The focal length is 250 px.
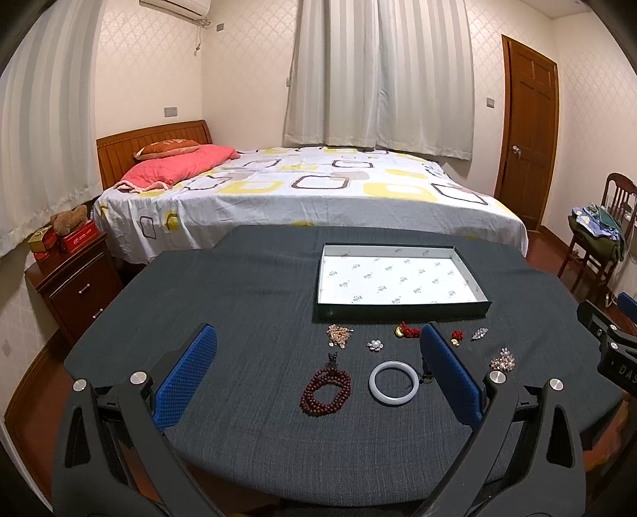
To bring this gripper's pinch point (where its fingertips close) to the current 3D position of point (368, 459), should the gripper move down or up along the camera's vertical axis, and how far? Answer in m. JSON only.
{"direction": "down", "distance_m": 0.195}

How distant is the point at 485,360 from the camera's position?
301 mm

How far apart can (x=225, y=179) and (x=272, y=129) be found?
1225mm

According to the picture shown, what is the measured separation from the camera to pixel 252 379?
30.2cm

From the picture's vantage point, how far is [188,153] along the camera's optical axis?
133.8cm

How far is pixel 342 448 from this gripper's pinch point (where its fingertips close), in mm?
207

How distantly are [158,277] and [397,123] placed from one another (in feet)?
6.50

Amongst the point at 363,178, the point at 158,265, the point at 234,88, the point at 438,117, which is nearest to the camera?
the point at 158,265

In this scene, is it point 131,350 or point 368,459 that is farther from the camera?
point 131,350

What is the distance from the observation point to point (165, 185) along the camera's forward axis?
3.341ft

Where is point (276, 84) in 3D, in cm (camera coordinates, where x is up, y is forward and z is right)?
(154.4, 177.9, -38.5)

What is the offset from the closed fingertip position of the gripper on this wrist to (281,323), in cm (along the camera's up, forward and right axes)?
(-7.7, 26.6, -6.3)

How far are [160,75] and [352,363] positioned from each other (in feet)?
7.51

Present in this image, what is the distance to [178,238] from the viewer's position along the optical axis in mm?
888

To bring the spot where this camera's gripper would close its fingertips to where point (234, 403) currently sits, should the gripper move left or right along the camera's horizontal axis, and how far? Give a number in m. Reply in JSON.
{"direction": "left", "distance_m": 0.110}

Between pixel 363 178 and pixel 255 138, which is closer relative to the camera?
pixel 363 178

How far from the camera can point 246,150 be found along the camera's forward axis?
2.11 m

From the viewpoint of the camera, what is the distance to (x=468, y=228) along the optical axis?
0.72 metres

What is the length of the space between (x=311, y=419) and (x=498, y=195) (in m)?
2.56

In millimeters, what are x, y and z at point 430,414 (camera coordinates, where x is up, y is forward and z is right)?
(-203, 244, 144)

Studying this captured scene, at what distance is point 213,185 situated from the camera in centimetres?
98.5

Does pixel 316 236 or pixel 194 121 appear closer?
pixel 316 236

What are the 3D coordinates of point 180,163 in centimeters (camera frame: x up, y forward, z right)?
(53.9, 118.1, -79.9)

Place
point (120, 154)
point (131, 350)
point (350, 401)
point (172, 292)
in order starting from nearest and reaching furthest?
point (350, 401) → point (131, 350) → point (172, 292) → point (120, 154)

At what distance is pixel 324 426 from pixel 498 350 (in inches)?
12.20

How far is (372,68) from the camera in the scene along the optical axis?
1524 mm

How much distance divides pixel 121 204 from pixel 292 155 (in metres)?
1.19
